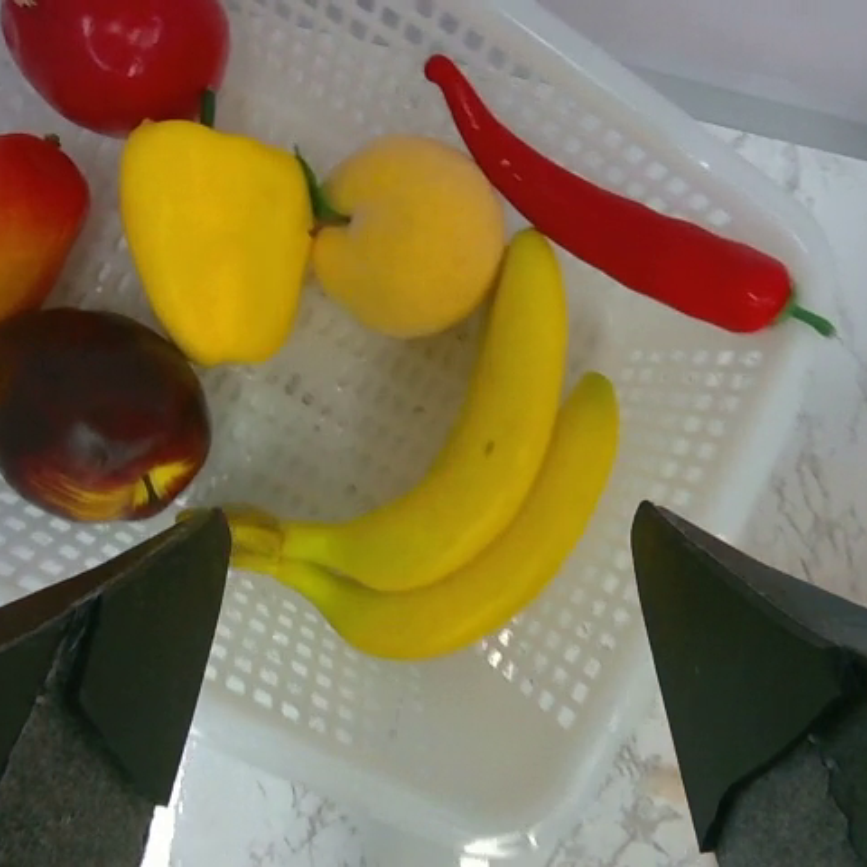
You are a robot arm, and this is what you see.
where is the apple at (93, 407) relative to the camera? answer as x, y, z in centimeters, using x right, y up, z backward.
(-11.6, 1.0, -23.9)
